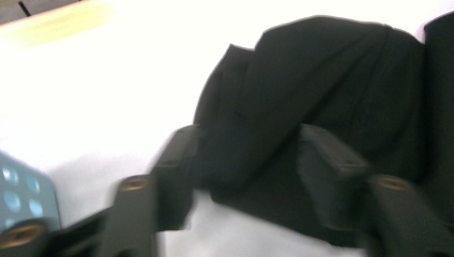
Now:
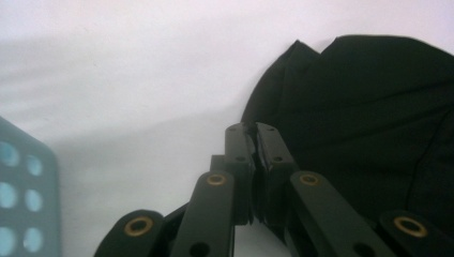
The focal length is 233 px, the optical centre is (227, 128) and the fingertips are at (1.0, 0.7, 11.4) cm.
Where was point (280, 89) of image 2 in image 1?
[219, 88]
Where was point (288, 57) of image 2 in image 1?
[225, 60]
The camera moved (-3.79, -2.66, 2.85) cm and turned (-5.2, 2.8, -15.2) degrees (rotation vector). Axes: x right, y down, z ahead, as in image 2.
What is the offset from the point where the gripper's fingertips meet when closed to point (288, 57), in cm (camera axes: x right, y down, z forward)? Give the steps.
Match in image 1: (225, 60)
Lens distortion: small
Without the rotation = (225, 60) rotated by (5.2, -2.8, 15.2) degrees = (235, 37)
Parallax in x = 235 - 288 = -53 px
Pixels from centre = 235 - 227 = 8 px
Depth = (focal length * move right - pixels from centre * move ahead) / parallax = (233 * (-3.79) - 8 * 2.85) / (-53) = (-883.07 - 22.8) / (-53) = -905.87 / (-53) = 17.1 cm
Right of the camera = (x - centre x) * depth / focal length = (288 - 227) * 17.1 / 233 = 4.5 cm
Down from the camera = (y - centre y) * depth / focal length = (57 - 128) * 17.1 / 233 = -5.2 cm
Offset = (right, down, depth) - fingertips = (4.5, -5.2, 17.1) - (1.0, 0.7, 11.4) = (3.5, -5.9, 5.7) cm
Is that point where the fingertips would close? no
